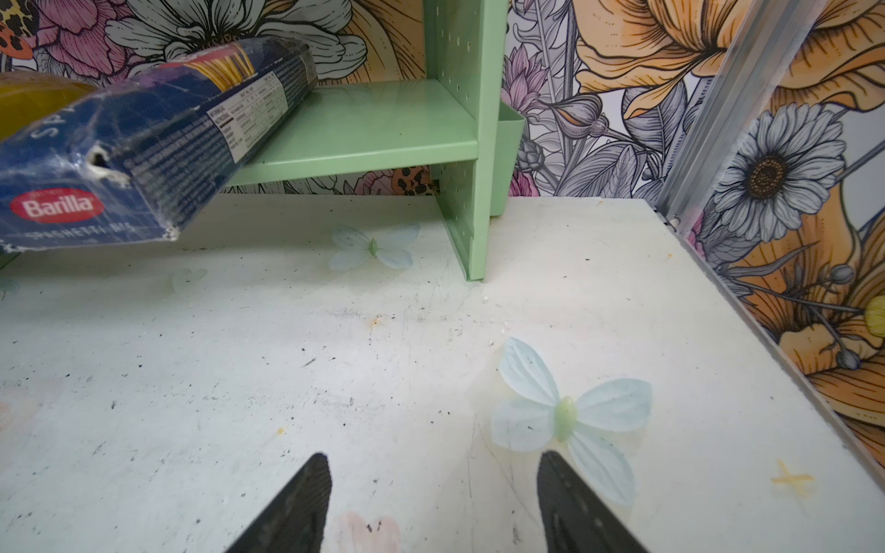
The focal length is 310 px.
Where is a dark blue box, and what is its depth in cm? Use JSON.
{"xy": [143, 158], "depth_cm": 11.6}
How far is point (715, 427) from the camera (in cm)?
19.9
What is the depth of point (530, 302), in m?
0.28
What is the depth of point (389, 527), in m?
0.17
